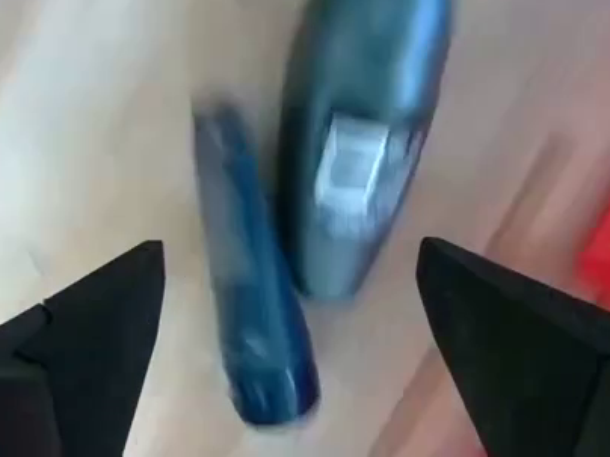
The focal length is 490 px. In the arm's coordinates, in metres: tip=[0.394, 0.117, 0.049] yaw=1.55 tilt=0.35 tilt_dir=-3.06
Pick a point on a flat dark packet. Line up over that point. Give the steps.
Flat dark packet: pixel (252, 291)
Going straight down, the gripper lands at: (295, 245)
Gap right in the picture ≈ -0.012 m
Gap up in the picture ≈ -0.012 m
Picture right, in the arm's axes = (cos(yaw), sin(yaw)) = (cos(1.55), sin(1.55)) = (0.021, 1.000)
Picture up, in the arm's axes = (-sin(yaw), cos(yaw)) = (-1.000, 0.021)
Move = gap right · picture right + gap up · picture up = -0.012 · (0.021, 1.000) + (-0.012) · (-1.000, 0.021) = (0.012, -0.012) m
Target = tip + move = (0.394, 0.117) + (0.012, -0.012) = (0.406, 0.105) m
Length of the move = √(0.012² + (-0.012)²) = 0.017 m
Lined up before moving (within 0.02 m)? 0.017 < 0.02, so yes
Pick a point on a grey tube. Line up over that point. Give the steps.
Grey tube: pixel (366, 141)
Going straight down, the gripper lands at: (295, 245)
Gap right in the picture ≈ 0.018 m
Gap up in the picture ≈ 0.029 m
Picture right, in the arm's axes = (cos(yaw), sin(yaw)) = (cos(1.55), sin(1.55)) = (0.021, 1.000)
Picture up, in the arm's axes = (-sin(yaw), cos(yaw)) = (-1.000, 0.021)
Move = gap right · picture right + gap up · picture up = 0.018 · (0.021, 1.000) + 0.029 · (-1.000, 0.021) = (-0.029, 0.019) m
Target = tip + move = (0.394, 0.117) + (-0.029, 0.019) = (0.365, 0.136) m
Length of the move = √((-0.029)² + 0.019²) = 0.035 m
Lined up before moving (within 0.02 m)? 0.035 ≥ 0.02, so no
